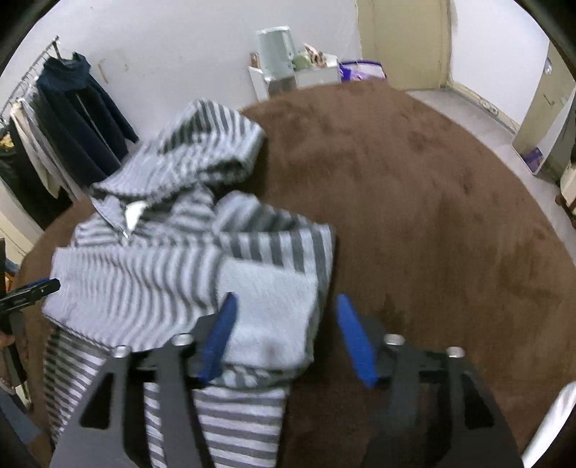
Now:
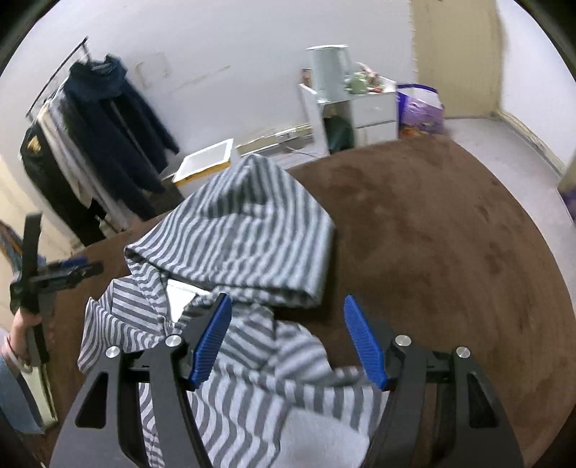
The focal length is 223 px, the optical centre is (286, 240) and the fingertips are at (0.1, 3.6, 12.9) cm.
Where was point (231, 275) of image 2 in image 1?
[180, 176]
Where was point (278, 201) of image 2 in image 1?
[220, 128]
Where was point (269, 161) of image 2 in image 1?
[213, 103]
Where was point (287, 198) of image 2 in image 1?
[227, 124]
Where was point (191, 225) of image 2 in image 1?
[149, 161]
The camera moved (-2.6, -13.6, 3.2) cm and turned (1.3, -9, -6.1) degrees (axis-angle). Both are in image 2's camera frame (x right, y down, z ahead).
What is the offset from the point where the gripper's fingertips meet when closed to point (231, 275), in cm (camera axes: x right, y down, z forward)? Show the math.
Same point in image 1: (180, 176)
Lens distortion: too large to triangulate
Depth by eye ≈ 25.7 cm
Right of the camera ≈ -6.5 cm
Down from the camera ≈ 4.2 cm
From the fingertips = (right, down, depth) - fingertips = (-6.5, 4.2, 25.7) - (0.1, 3.6, 12.9) = (-6.6, 0.6, 12.8) cm
Between the fingers? no
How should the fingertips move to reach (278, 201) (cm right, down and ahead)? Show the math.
Same point in image 1: (220, 128)
Lens distortion: too large to triangulate
Depth by eye ≈ 31.9 cm
Right of the camera = (x - centre x) · depth / focal length = (278 - 286) · 31.9 / 223 = -1.1 cm
Down from the camera = (y - centre y) · depth / focal length = (201 - 240) · 31.9 / 223 = -5.6 cm
From the fingertips = (right, down, depth) - fingertips = (-1.1, -5.6, 31.9) - (0.1, 3.6, 12.9) = (-1.2, -9.2, 19.0) cm
Between the fingers? no
